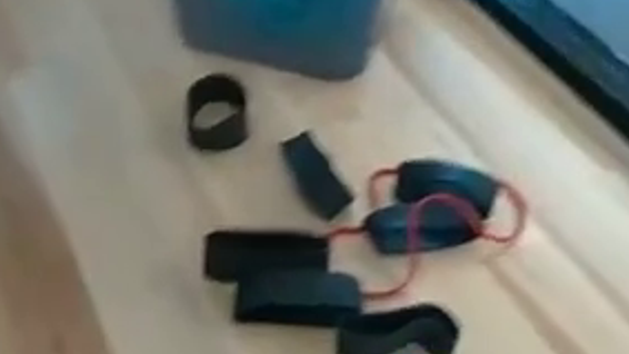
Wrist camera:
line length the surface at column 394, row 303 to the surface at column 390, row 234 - 3.5 cm
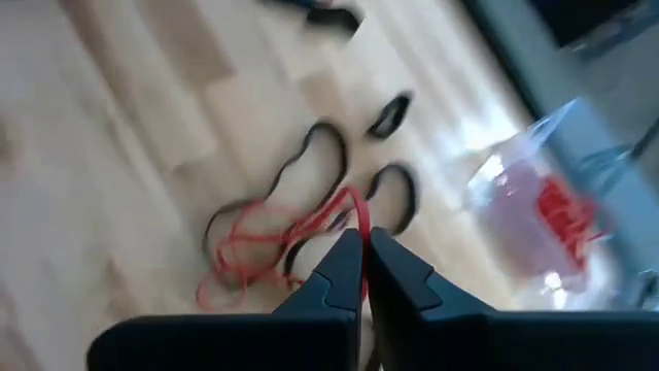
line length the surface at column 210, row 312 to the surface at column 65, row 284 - 7.9 cm
